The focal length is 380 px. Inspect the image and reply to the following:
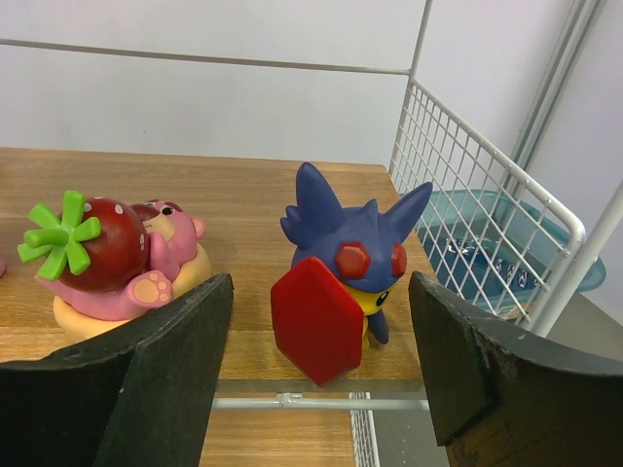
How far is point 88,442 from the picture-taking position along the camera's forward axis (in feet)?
0.21

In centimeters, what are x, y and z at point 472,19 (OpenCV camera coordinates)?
(22.8, -31.2, 54.8)

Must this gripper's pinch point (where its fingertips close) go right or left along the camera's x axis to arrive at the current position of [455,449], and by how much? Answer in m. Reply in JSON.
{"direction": "right", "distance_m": 0.035}

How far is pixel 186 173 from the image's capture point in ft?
0.85

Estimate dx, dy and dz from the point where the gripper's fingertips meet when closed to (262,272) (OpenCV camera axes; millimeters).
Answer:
(-27, -1, 32)

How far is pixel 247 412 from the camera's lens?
1.216ft

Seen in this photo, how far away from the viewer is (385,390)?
139 millimetres

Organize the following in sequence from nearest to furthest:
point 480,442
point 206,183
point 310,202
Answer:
point 480,442 → point 310,202 → point 206,183

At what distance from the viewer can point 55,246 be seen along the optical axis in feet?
0.36

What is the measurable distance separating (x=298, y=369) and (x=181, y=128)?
0.46 m

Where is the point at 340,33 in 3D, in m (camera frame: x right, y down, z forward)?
(0.031, -0.266, 0.501)

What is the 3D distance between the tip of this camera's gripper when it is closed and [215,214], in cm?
9.7

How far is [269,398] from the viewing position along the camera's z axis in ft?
0.45

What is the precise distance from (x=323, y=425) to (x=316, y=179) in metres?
0.33

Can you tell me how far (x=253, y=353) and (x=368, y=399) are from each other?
46 mm

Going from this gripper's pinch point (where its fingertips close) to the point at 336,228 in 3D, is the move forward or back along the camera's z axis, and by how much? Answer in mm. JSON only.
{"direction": "back", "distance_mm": 37}

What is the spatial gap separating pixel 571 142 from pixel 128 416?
0.76 m

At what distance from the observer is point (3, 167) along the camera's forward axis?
247 mm

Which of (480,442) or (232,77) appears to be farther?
(232,77)

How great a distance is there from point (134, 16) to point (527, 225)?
0.64 metres

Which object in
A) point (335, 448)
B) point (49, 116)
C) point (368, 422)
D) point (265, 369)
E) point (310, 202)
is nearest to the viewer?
point (310, 202)

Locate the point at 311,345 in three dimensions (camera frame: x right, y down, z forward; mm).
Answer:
(-1, 35, 119)

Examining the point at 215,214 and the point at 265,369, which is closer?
the point at 265,369

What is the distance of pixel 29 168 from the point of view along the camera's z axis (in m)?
0.25

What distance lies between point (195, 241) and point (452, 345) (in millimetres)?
108

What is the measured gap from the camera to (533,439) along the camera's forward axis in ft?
0.21

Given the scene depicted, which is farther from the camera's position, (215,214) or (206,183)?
(206,183)
